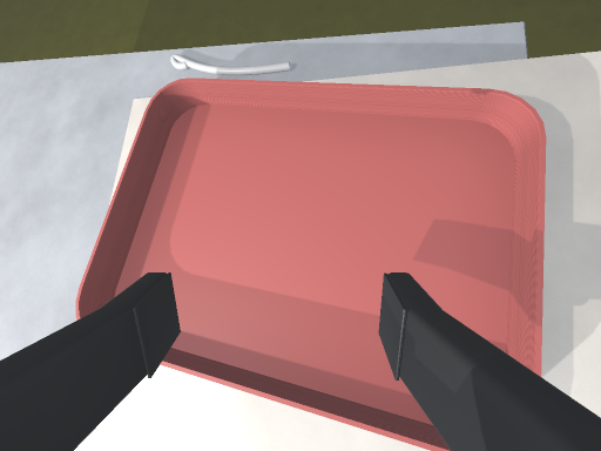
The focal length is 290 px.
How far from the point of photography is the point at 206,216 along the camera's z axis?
0.765ft

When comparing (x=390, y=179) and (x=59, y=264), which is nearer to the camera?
(x=390, y=179)

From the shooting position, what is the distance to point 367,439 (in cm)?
17.5

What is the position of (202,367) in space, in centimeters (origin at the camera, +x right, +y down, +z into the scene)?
(-6.3, 9.0, 18.3)

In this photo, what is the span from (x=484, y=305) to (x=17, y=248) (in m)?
0.39

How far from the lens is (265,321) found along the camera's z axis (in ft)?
0.66

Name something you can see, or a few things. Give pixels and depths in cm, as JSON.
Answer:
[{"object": "tray", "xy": [322, 230], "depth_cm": 21.1}]

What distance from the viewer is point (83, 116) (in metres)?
0.30

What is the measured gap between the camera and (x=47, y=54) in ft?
4.68

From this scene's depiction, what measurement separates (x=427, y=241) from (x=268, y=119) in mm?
162

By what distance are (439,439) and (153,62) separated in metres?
0.39

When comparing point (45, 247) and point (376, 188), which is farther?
point (45, 247)

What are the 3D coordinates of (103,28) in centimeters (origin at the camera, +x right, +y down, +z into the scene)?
(-95.8, -95.8, 139.3)

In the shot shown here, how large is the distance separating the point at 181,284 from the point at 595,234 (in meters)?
0.28

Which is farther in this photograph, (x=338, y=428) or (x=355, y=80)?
(x=355, y=80)

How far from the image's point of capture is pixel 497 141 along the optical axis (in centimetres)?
20.4

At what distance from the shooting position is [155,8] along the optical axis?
4.456 ft

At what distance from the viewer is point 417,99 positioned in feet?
0.66
